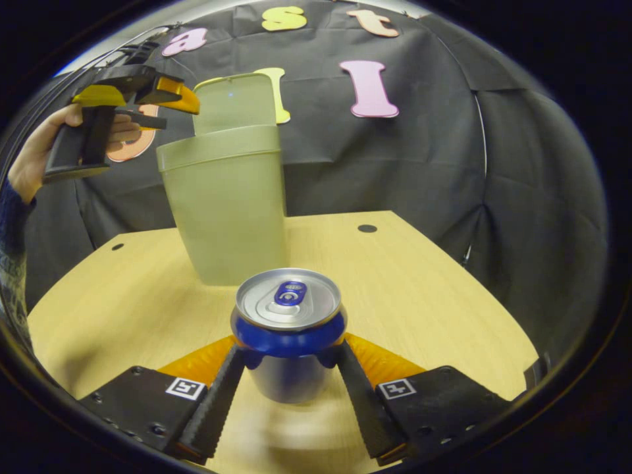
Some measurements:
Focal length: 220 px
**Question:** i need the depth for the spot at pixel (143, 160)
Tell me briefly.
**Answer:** It's roughly 0.548 m from the lens.

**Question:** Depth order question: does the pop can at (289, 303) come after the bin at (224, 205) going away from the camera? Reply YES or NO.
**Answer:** NO

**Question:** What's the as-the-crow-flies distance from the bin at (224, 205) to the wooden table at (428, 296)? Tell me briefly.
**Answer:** It comes to 0.377 m.

